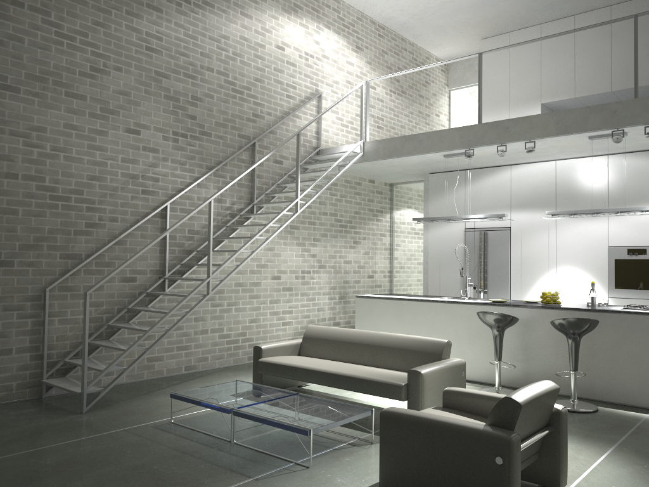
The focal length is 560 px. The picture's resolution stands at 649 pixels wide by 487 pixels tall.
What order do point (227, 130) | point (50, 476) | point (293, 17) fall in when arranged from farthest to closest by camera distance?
point (293, 17) → point (227, 130) → point (50, 476)

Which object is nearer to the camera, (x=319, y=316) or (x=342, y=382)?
(x=342, y=382)

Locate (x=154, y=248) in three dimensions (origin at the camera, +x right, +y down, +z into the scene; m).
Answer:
(-2.07, 0.07, 6.86)

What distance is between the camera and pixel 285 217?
28.2 feet

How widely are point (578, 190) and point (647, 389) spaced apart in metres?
3.22

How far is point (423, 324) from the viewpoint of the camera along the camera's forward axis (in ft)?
24.2

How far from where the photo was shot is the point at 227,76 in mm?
7765

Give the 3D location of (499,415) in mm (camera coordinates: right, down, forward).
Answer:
(963, 946, 3100)

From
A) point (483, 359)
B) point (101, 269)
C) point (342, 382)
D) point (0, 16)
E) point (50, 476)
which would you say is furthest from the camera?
point (483, 359)

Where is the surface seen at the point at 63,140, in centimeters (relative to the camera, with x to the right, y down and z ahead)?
(-280, -110, 602)

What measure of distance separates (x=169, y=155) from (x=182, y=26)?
1.70 meters

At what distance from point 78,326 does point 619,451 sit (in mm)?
5315

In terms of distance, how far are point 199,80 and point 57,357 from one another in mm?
3837

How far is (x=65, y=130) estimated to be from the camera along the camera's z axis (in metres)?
6.04

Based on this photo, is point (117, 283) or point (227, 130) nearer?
point (117, 283)

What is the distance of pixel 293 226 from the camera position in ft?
28.6

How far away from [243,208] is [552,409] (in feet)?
17.5

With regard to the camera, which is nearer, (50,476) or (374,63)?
(50,476)

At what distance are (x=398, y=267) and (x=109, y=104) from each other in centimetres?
608

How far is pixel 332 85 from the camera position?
9.52 metres

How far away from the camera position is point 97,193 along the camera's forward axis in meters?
6.31

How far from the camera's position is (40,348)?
5811 mm

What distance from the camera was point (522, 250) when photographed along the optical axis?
8.48m
